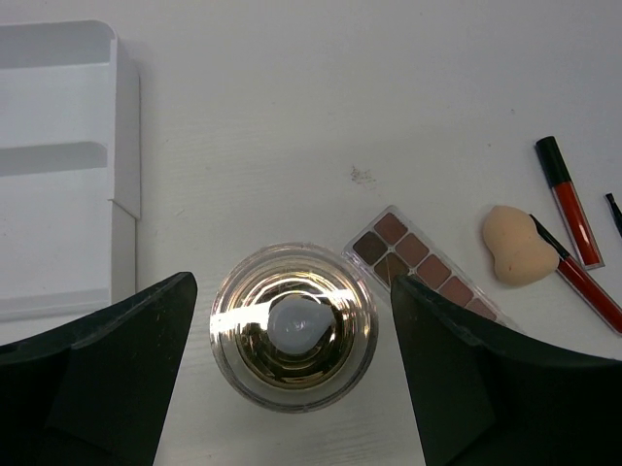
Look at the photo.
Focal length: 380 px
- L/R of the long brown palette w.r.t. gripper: right
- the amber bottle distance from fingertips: 5.0cm
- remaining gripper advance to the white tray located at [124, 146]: 12.2cm
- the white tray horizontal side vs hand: left
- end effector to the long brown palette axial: 7.2cm
